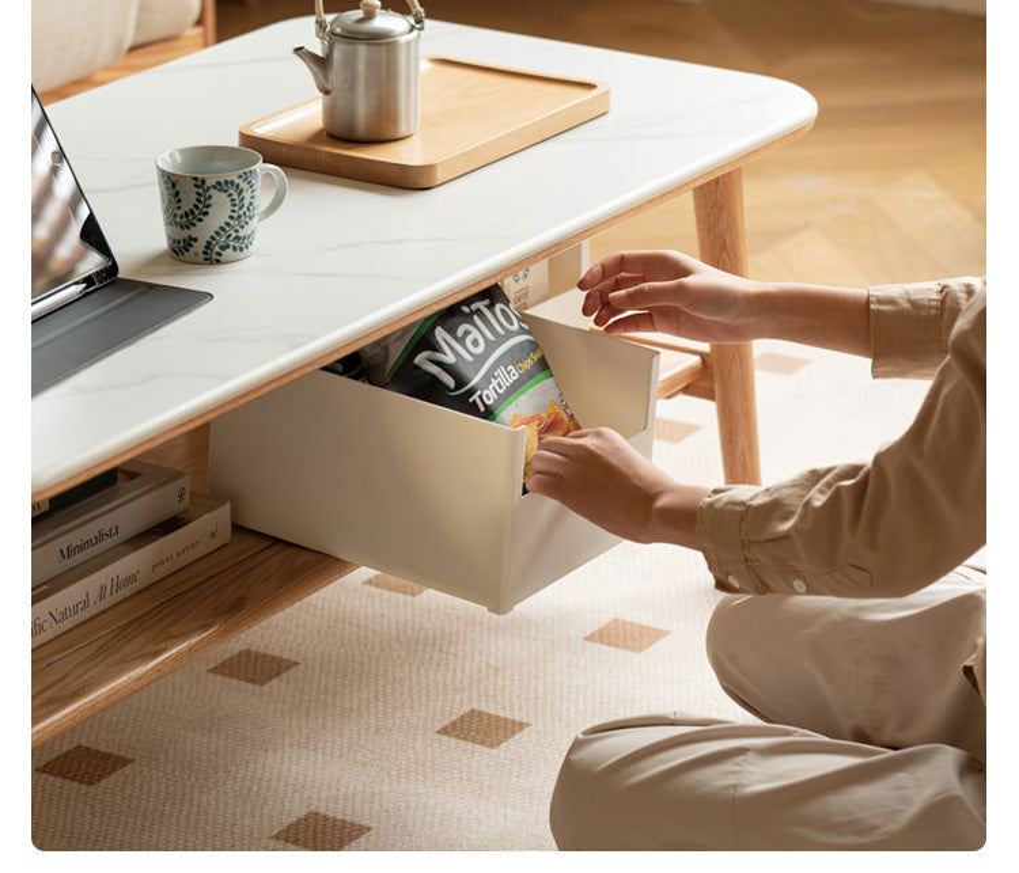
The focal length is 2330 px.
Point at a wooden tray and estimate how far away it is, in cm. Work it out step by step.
Location: (444, 131)
Opposite edges: (241, 144), (608, 95)
Apparent span = √((608 - 241)² + (144 - 95)²) = 370 px
Real span ≈ 30.8 cm
Depth = focal length × real span / apparent span = 2330 × 30.8 / 370 = 194.0 cm
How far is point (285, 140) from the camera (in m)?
1.897
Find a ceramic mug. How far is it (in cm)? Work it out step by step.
Location: (215, 201)
Opposite edges: (174, 257), (250, 150)
Apparent span = √((250 - 174)² + (257 - 150)²) = 131 px
Real span ≈ 9.5 cm
Depth = focal length × real span / apparent span = 2330 × 9.5 / 131 = 169.0 cm
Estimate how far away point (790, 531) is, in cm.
150.2
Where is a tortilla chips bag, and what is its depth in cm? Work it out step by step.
Location: (477, 368)
Opposite edges: (371, 344), (578, 422)
Apparent span = √((578 - 371)² + (422 - 344)²) = 221 px
Real span ≈ 17.3 cm
Depth = focal length × real span / apparent span = 2330 × 17.3 / 221 = 182.4 cm
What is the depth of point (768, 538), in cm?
151.4
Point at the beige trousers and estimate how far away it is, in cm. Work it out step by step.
Location: (811, 739)
Opposite edges: (550, 816), (970, 686)
Apparent span = √((970 - 550)² + (816 - 686)²) = 440 px
Real span ≈ 30.3 cm
Depth = focal length × real span / apparent span = 2330 × 30.3 / 440 = 160.5 cm
